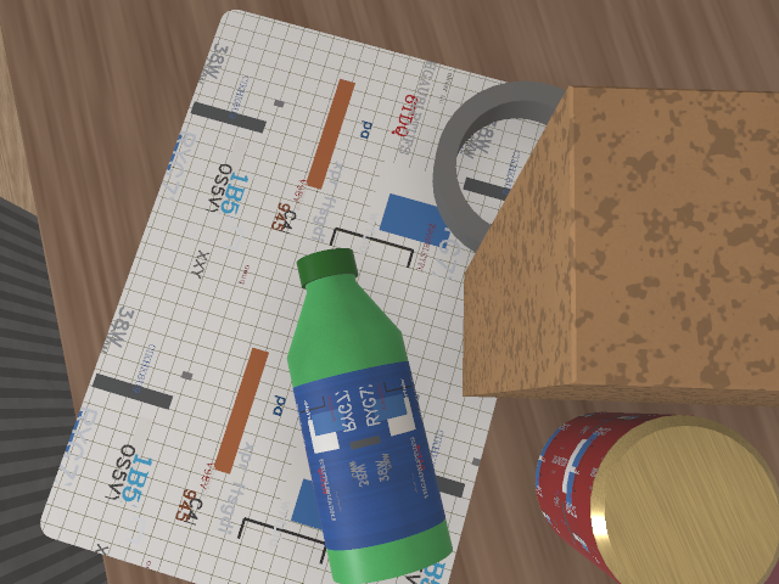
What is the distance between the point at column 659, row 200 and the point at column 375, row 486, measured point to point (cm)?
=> 20.0
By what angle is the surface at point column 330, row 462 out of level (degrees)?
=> 35
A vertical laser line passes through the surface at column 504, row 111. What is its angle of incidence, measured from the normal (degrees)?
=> 90
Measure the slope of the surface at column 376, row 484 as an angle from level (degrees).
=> 4
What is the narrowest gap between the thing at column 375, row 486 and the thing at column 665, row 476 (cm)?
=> 5.0
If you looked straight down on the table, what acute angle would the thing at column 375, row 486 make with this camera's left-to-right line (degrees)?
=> 77
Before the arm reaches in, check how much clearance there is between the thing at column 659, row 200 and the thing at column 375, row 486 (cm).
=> 2.5
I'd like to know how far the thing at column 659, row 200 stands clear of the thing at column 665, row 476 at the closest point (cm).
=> 0.6
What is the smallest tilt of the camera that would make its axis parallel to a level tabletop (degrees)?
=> 81
